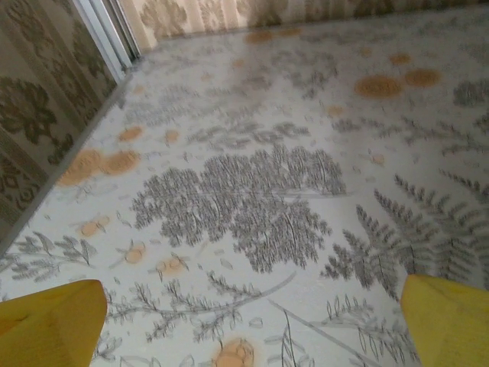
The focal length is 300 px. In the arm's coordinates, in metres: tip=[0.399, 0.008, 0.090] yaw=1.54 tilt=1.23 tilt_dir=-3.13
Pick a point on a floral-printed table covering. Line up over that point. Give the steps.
Floral-printed table covering: at (254, 202)
Going straight down, the gripper lands at: (274, 354)
Offset right in the image ≈ -0.007 m
Offset up in the image ≈ 0.094 m
Image right, in the arm's axes = (cos(yaw), sin(yaw)) = (cos(1.54), sin(1.54)) = (0.031, 1.000)
Image up, in the arm's axes = (-sin(yaw), cos(yaw)) = (-1.000, 0.031)
Move = offset right × image right + offset up × image up = -0.007 × (0.031, 1.000) + 0.094 × (-1.000, 0.031) = (-0.094, -0.004) m
Goal = tip + move = (0.399, 0.008) + (-0.094, -0.004) = (0.305, 0.004) m
Distance to move = √((-0.094)² + (-0.004)²) = 0.094 m
Lined up before moving (within 0.02 m)? 0.094 ≥ 0.02, so no
